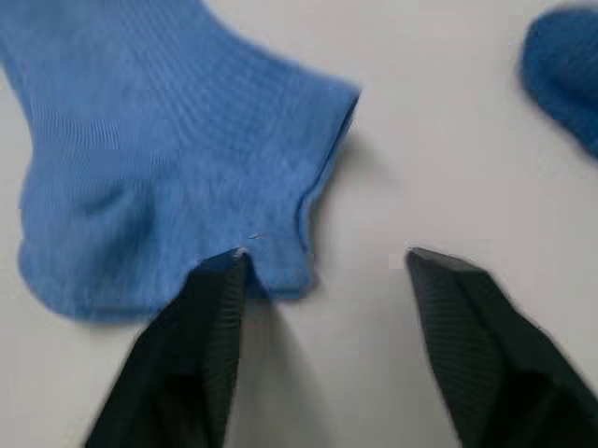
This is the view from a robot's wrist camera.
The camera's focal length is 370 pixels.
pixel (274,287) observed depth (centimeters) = 9.7
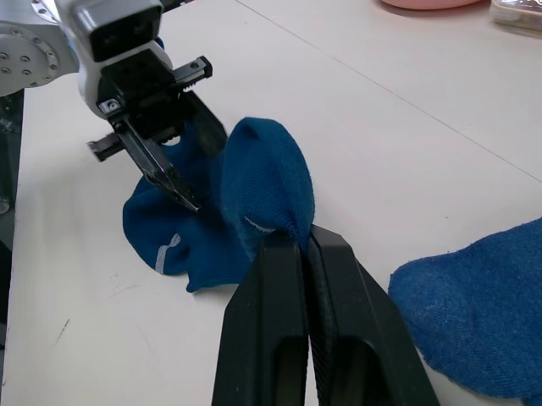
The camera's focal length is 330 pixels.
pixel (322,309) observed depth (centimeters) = 6.5
